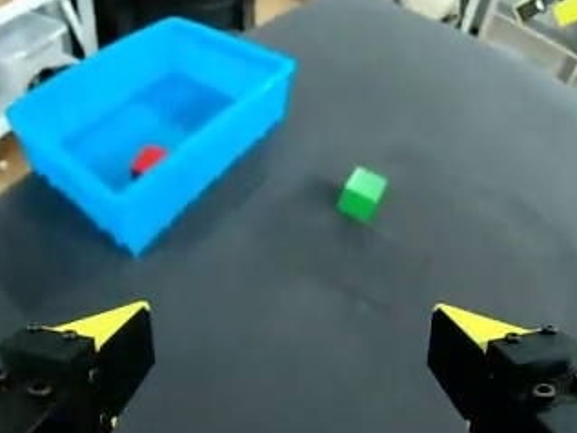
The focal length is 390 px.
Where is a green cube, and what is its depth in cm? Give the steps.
Pixel: (361, 195)
Edges: (351, 215), (373, 172)
Size in the image = √((373 - 351)² + (215 - 172)²) = 48 px
Physical size ≈ 4.1 cm
Distance = focal length · physical size / size in the image = 390 · 4.1 / 48 = 33.3 cm
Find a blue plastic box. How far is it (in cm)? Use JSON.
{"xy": [188, 88], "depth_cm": 42.4}
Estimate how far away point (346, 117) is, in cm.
43.5
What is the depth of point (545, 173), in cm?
42.5
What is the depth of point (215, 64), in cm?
40.6
